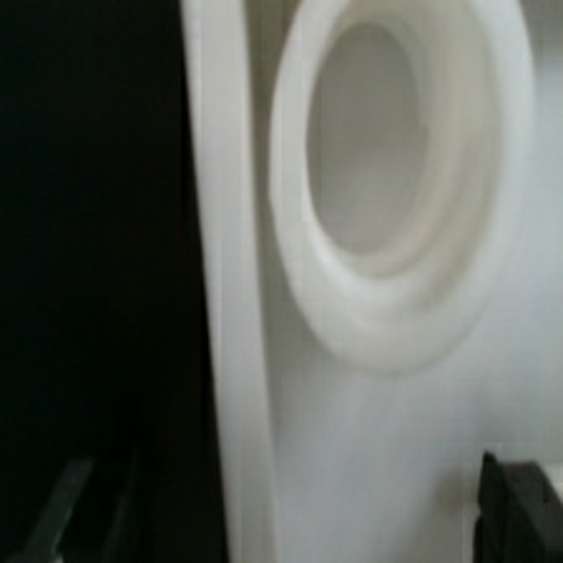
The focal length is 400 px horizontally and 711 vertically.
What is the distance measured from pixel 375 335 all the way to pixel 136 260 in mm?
44

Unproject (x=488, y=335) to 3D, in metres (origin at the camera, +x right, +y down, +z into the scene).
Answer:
(0.042, 0.007, 0.082)

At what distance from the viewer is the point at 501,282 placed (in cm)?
8.1

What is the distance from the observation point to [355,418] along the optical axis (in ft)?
0.277

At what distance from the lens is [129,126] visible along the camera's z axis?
0.070 metres

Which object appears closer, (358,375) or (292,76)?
(292,76)

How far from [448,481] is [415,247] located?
39 mm

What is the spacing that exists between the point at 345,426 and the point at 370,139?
0.034 m

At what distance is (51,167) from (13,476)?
0.040 meters

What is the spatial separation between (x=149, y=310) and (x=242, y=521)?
2.9cm

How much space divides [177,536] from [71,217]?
0.044 metres

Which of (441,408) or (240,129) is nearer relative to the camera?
(240,129)

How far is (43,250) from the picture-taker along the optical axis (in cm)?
7.9

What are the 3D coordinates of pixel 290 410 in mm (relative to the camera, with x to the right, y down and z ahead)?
(1, 16, 84)

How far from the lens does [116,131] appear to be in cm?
7.0

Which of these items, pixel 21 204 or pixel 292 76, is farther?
pixel 21 204

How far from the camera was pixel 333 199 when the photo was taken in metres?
0.076

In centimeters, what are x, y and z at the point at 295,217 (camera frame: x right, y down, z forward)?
(0.1, -0.5, 5.4)

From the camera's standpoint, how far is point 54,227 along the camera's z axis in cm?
7.7

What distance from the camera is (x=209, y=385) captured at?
0.078 metres

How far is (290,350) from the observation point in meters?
0.082
